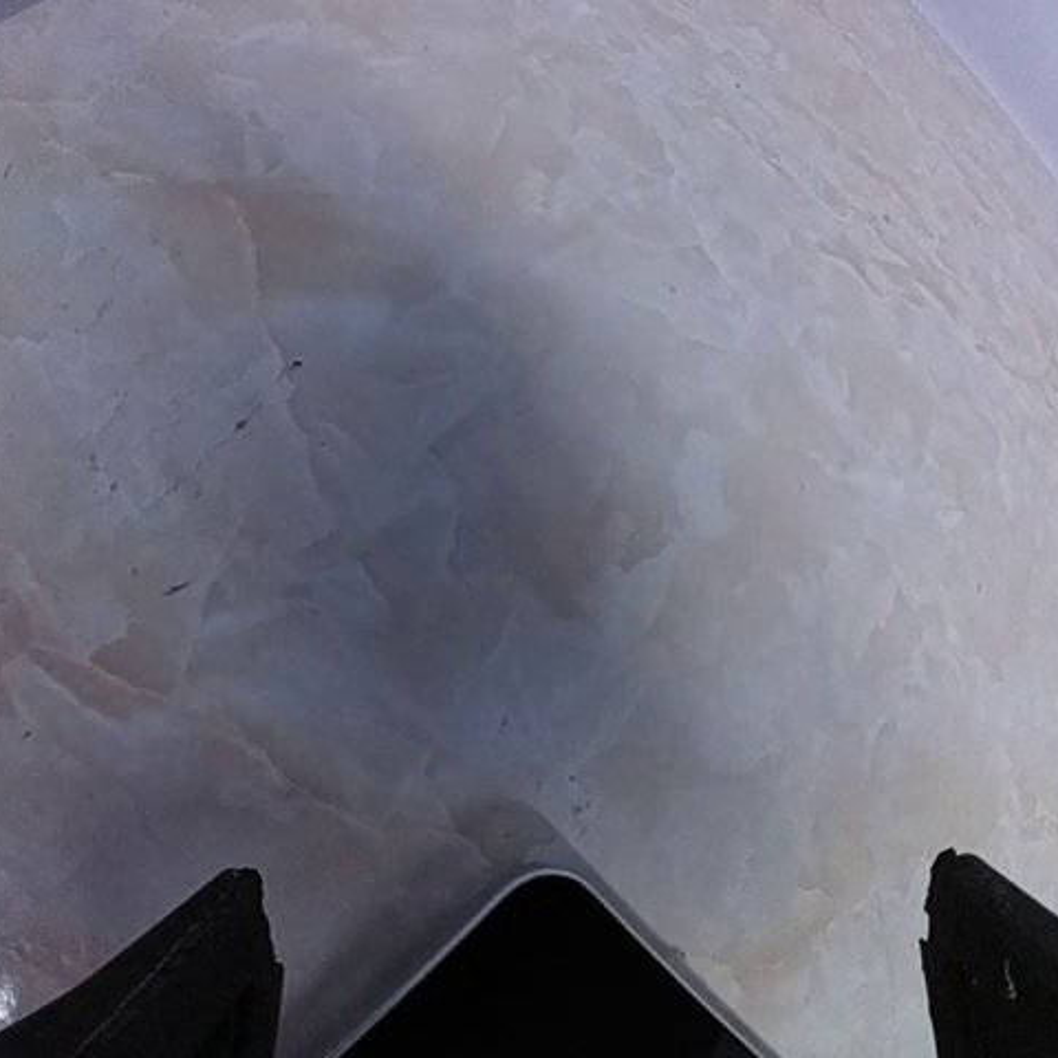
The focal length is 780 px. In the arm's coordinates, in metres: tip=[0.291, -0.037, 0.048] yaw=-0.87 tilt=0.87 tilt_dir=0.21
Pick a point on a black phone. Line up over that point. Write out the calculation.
Black phone: pixel (549, 975)
Spot straight below the gripper: (479, 872)
Offset right in the picture ≈ 0.008 m
Offset up in the picture ≈ -0.018 m
Picture right, in the arm's axes = (cos(yaw), sin(yaw)) = (cos(-0.87), sin(-0.87)) = (0.645, -0.764)
Picture up, in the arm's axes = (-sin(yaw), cos(yaw)) = (0.764, 0.645)
Move = offset right * picture right + offset up * picture up = 0.008 * (0.645, -0.764) + (-0.018) * (0.764, 0.645) = (-0.009, -0.018) m
Goal = tip + move = (0.291, -0.037) + (-0.009, -0.018) = (0.282, -0.055) m
Length of the move = sqrt((-0.009)^2 + (-0.018)^2) = 0.02012 m
Already lined up (within 0.02 m)? 0.02012 >= 0.02, so no
